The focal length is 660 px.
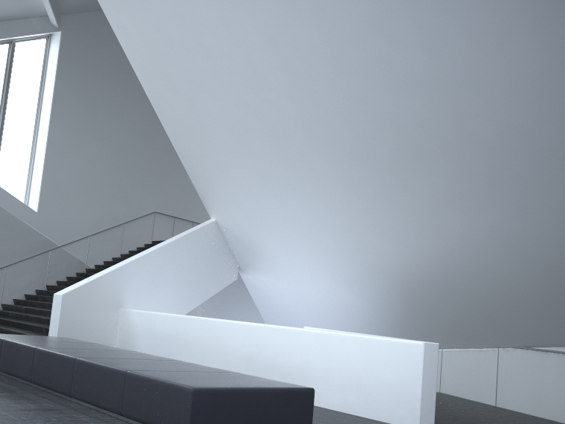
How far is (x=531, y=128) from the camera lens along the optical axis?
8.08m

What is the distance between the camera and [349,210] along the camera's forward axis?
1253cm

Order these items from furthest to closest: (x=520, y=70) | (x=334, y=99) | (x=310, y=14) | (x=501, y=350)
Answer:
(x=501, y=350) → (x=334, y=99) → (x=310, y=14) → (x=520, y=70)

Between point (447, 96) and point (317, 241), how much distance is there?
6.35 meters

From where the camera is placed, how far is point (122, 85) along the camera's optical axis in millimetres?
23146

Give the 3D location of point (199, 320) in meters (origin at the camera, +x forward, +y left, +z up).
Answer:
(12.01, 1.52, -1.99)

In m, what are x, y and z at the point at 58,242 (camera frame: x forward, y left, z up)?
(20.67, 7.14, -0.98)

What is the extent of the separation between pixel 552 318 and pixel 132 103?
17.2m

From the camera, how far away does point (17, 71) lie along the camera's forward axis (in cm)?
2020

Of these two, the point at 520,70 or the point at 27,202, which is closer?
the point at 520,70

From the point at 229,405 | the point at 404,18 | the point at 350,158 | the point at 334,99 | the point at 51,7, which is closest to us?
the point at 229,405

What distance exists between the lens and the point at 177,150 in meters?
16.6

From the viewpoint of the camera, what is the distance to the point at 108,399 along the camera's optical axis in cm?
655

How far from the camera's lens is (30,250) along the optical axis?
64.8 ft

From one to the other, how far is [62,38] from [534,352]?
16835 mm

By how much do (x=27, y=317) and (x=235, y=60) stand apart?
29.6ft

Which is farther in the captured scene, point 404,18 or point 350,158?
point 350,158

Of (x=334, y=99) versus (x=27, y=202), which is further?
(x=27, y=202)

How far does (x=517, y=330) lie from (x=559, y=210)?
3.38 m

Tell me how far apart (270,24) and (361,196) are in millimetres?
3461

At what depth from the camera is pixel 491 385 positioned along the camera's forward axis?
12.3 metres

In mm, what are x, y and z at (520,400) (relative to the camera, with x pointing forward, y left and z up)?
(11485, -4109, -3257)

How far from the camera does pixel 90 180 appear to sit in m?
21.8
